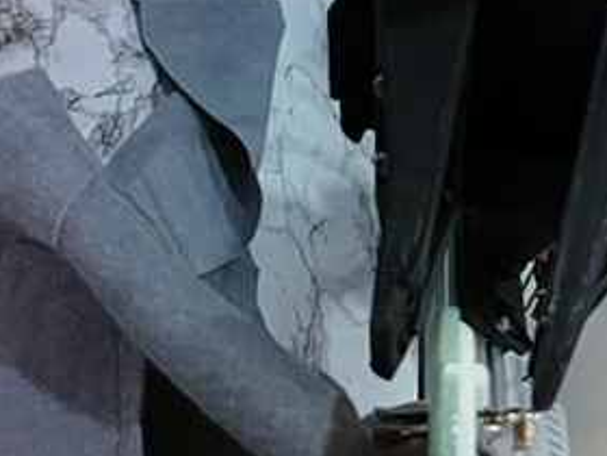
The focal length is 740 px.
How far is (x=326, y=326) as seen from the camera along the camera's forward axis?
0.39 m

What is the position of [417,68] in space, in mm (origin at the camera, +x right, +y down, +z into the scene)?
(21, -29, 131)

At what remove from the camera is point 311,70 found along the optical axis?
1.691 feet

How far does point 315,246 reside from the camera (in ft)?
1.36

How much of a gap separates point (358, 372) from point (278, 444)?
271 millimetres

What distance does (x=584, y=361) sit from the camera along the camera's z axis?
58.9cm

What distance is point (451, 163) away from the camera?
0.438 feet

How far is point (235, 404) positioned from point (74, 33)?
0.978ft

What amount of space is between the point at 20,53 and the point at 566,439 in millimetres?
435

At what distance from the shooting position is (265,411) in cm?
11.9

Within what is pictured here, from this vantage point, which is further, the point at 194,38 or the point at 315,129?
the point at 315,129

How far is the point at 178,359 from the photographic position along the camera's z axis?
5.24 inches

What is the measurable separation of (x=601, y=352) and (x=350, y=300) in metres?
0.33

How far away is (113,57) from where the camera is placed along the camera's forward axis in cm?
38.2

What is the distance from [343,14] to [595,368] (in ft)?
1.68

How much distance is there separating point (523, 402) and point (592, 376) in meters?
0.13

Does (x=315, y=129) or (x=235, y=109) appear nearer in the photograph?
(x=235, y=109)

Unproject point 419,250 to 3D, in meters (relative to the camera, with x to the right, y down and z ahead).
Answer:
(0.018, 0.004, 0.118)

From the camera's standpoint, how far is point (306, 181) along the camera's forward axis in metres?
0.44

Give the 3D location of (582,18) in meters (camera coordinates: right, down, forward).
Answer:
(0.058, -0.044, 0.142)
